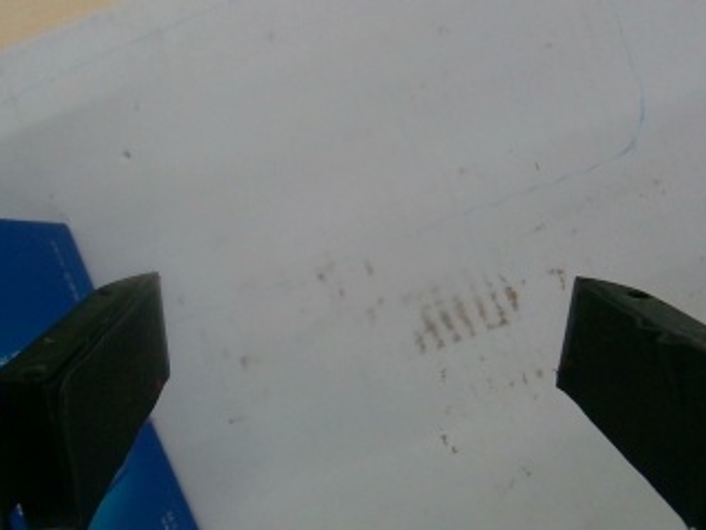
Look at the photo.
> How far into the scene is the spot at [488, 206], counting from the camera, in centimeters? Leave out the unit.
32
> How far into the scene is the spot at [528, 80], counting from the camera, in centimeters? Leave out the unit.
31
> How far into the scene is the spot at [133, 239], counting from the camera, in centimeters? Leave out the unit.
31
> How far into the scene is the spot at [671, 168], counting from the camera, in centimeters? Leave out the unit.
32
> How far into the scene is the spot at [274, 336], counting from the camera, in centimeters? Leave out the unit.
32
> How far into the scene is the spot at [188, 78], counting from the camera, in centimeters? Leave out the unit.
30
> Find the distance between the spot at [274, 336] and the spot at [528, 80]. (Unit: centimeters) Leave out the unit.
23
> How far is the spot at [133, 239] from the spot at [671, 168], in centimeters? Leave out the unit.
35
